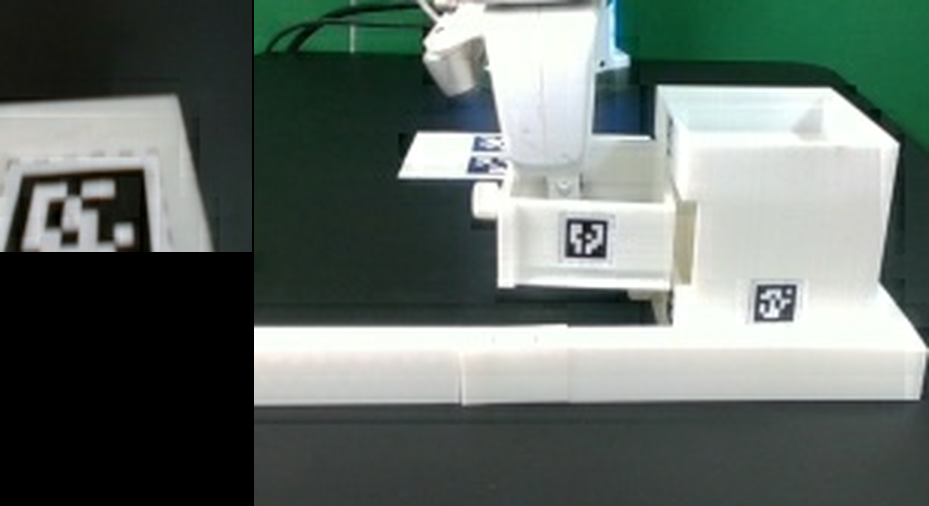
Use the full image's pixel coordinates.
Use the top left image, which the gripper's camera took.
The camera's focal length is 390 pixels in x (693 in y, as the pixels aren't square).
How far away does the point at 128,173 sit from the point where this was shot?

7.9 centimeters

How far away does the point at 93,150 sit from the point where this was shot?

8.5 centimeters

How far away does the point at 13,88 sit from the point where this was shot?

13.0 centimeters

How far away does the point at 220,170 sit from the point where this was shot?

14.1 centimeters

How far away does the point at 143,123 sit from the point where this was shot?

9.2 centimeters

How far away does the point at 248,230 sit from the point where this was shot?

14.7 centimeters

